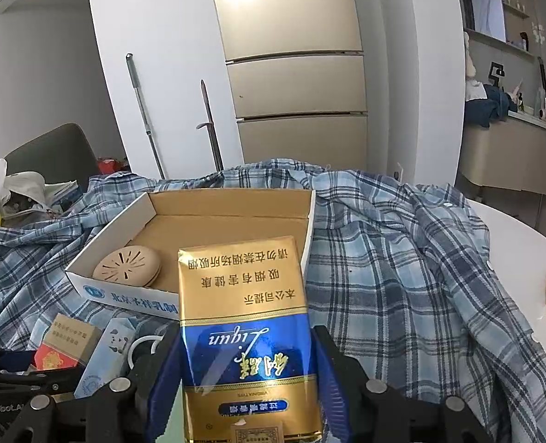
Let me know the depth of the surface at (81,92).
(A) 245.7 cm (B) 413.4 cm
(A)
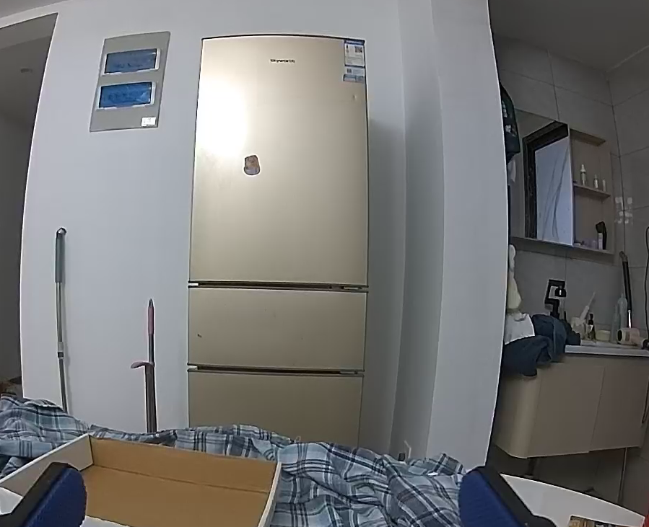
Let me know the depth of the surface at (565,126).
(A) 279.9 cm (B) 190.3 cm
(B)
